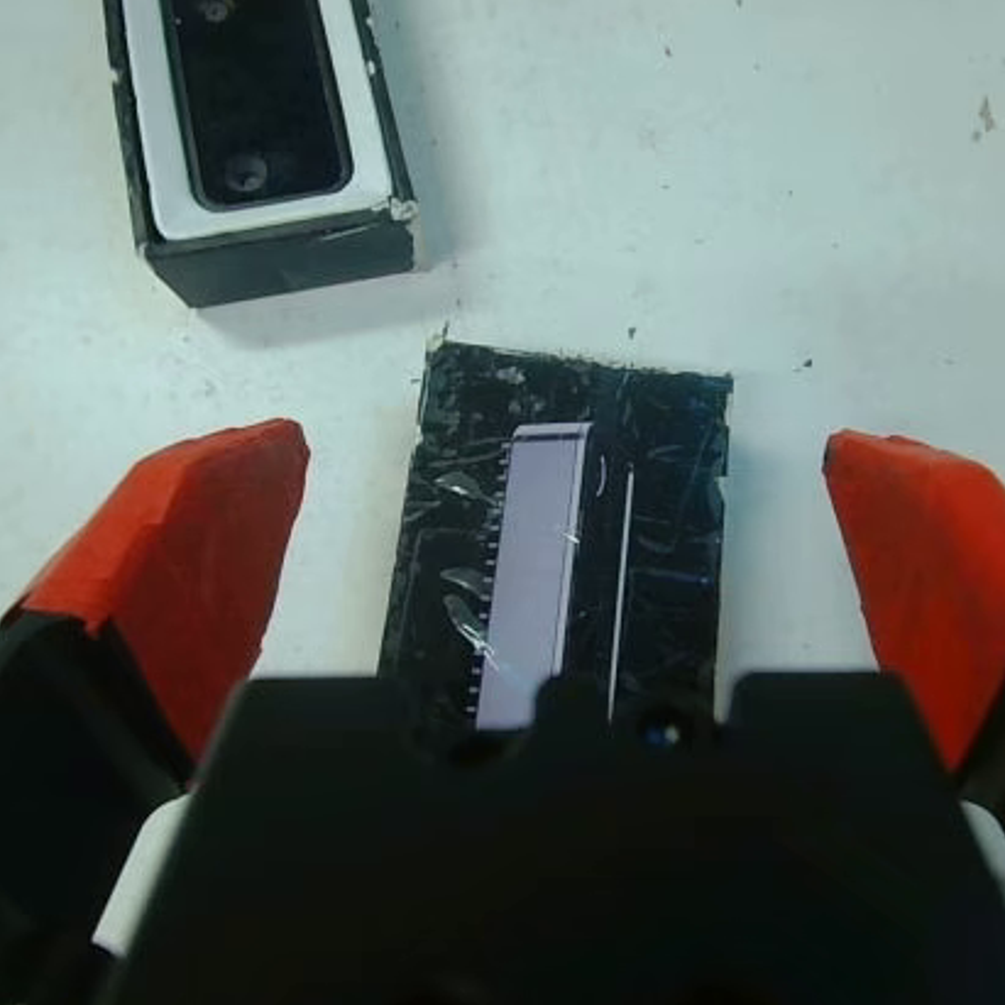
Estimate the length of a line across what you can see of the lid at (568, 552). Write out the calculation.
True size ≈ 5.5 cm
Edges: (399, 531), (722, 571)
Apparent size = √((722 − 399)² + (571 − 531)²) = 325 px
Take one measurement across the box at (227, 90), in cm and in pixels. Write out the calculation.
True size ≈ 5.0 cm
Edges: (118, 108), (379, 67)
Apparent size = √((379 − 118)² + (108 − 67)²) = 264 px
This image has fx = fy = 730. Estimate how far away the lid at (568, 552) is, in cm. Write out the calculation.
Distance from the camera = focal length × true size / apparent size = 730 × 5.5 / 325 = 12.4 cm
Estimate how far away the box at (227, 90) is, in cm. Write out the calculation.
Distance from the camera = focal length × true size / apparent size = 730 × 5.0 / 264 = 13.8 cm
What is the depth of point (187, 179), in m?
0.136
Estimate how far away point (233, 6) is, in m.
0.145
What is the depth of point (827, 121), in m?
0.173
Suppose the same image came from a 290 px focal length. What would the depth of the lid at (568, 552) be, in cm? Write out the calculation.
Distance from the camera = focal length × true size / apparent size = 290 × 5.5 / 325 = 4.9 cm
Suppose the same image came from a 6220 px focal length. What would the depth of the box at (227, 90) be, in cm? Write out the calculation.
Distance from the camera = focal length × true size / apparent size = 6220 × 5.0 / 264 = 117.8 cm
